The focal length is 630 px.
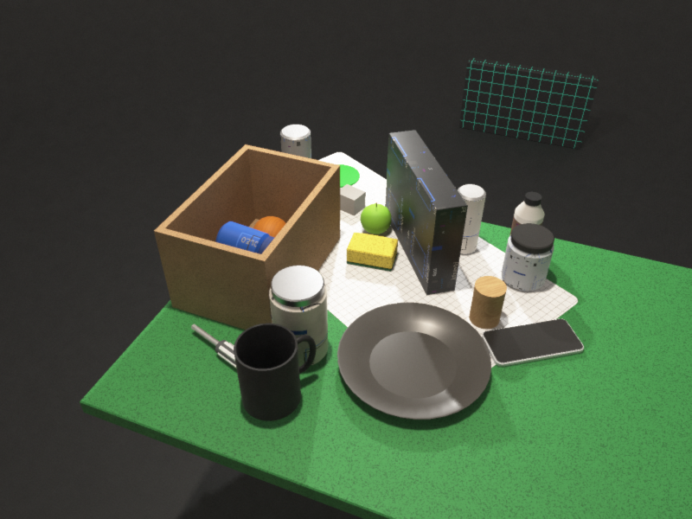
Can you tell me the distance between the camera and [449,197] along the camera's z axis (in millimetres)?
1043

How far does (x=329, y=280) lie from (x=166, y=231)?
1.038 feet

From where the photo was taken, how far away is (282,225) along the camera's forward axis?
46.58 inches

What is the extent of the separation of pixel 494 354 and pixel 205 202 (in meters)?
0.560

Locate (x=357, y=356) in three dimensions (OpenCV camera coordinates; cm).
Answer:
(1.9, 15.7, 101.1)

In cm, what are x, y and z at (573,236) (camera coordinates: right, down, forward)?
(87.2, -8.8, 239.3)

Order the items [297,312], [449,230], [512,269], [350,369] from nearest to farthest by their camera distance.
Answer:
[297,312], [350,369], [449,230], [512,269]

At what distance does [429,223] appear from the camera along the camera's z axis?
106.1 centimetres

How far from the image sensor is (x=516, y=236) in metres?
1.105

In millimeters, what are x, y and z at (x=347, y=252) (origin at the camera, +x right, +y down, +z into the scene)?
(2, -14, 1186)

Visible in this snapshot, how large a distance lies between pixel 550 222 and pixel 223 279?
1771mm

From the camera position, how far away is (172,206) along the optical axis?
253.9 cm

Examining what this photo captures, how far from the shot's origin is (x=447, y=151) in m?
2.880

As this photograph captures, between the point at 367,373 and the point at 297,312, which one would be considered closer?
the point at 297,312

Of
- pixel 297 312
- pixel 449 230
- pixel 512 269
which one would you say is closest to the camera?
pixel 297 312

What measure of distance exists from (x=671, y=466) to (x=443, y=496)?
0.327 m

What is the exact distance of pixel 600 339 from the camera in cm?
105.7

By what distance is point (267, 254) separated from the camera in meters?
0.959

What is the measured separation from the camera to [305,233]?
1080 millimetres

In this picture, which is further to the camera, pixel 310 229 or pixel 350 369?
pixel 310 229

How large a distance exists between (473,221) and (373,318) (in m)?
0.280

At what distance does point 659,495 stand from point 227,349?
2.150ft

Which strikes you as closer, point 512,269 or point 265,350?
point 265,350
